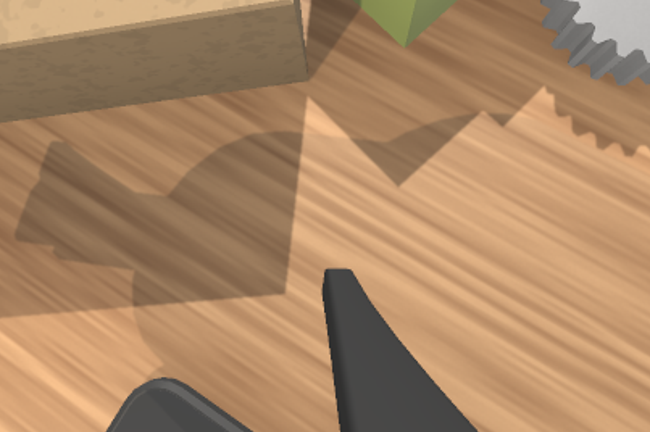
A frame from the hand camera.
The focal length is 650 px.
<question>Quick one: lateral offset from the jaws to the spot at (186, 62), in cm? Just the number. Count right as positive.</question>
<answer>1.6</answer>
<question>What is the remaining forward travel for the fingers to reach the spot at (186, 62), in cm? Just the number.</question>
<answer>4.2</answer>
